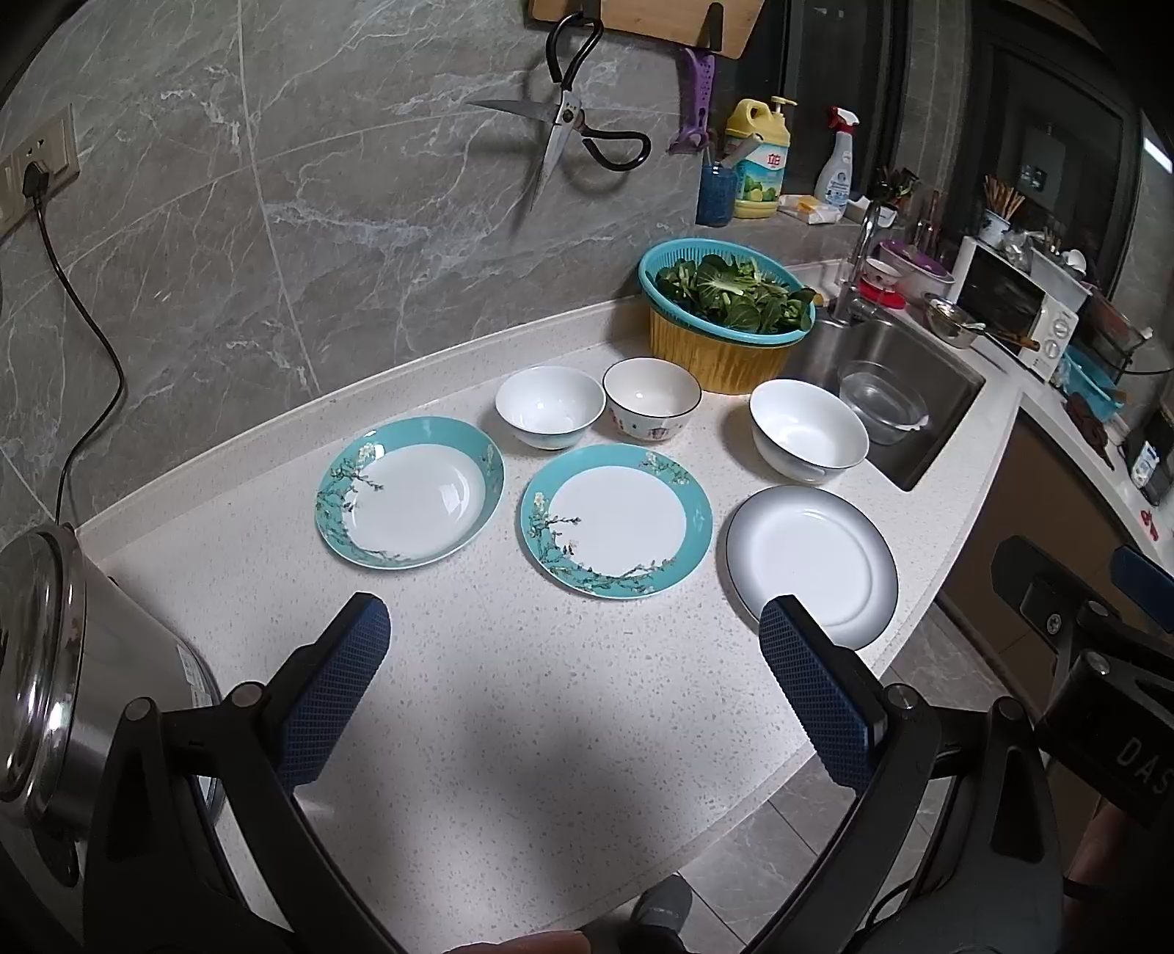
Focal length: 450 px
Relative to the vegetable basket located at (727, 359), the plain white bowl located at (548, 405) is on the left in the image.
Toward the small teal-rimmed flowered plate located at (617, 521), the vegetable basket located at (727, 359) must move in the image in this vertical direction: down.
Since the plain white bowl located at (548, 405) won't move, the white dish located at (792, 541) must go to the left in the image to meet it.
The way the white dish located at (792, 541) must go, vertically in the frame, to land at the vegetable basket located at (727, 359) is up.
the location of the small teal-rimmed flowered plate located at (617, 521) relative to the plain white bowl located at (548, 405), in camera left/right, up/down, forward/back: 8 centimeters to the right, 13 centimeters down and 10 centimeters back
